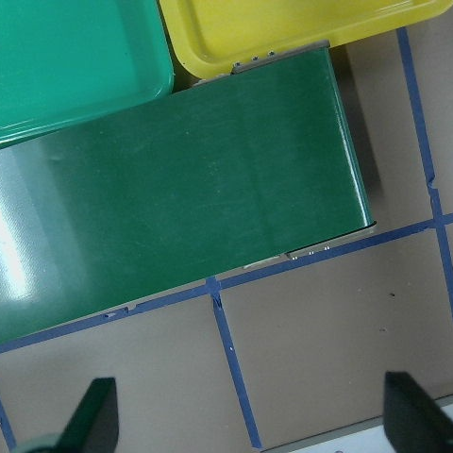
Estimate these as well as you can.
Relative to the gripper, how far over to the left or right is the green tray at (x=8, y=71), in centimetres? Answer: Left by 20.1 centimetres.
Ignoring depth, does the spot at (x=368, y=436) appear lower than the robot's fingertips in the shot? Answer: Yes.
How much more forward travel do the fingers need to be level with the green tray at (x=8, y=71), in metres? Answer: 0.259 metres.
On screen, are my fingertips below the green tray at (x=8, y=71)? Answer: Yes.
